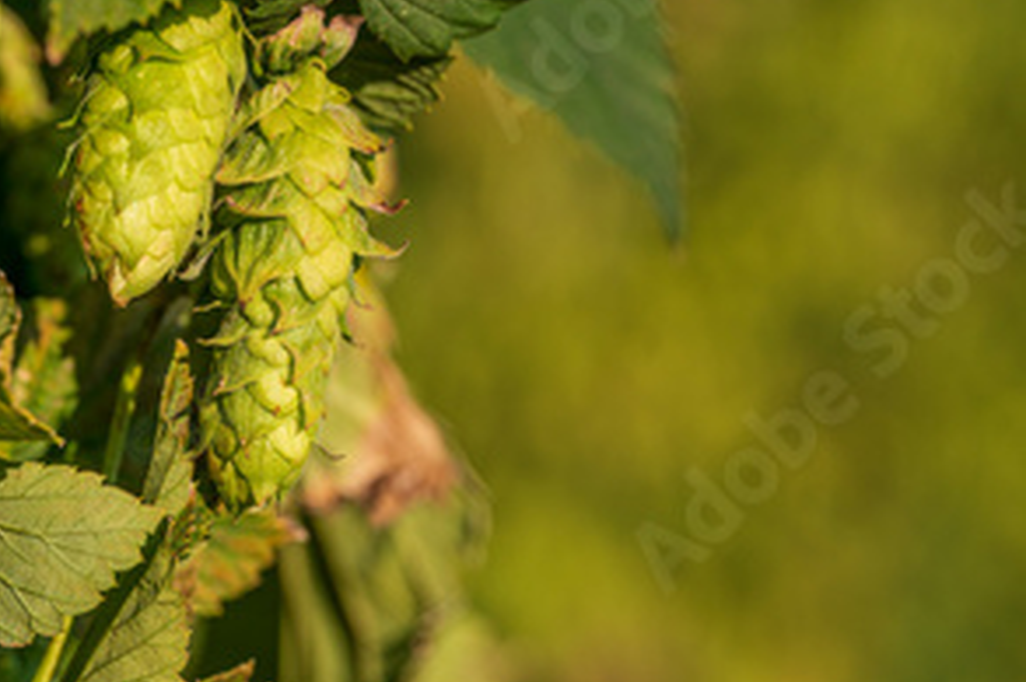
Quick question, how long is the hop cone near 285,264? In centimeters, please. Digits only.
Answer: 4.8
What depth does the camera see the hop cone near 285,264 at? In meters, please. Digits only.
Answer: 0.318
